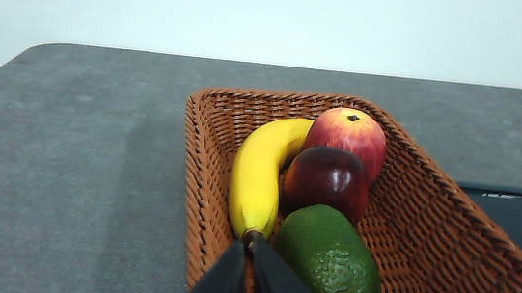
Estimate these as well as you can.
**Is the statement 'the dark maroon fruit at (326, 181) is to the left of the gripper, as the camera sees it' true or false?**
false

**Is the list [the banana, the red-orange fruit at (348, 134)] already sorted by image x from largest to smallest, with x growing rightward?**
no

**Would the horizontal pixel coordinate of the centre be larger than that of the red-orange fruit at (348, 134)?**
no

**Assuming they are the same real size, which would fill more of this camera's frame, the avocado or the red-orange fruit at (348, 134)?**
the avocado

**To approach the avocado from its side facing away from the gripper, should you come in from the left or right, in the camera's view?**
right

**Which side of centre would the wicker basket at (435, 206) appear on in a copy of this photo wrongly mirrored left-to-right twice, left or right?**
right

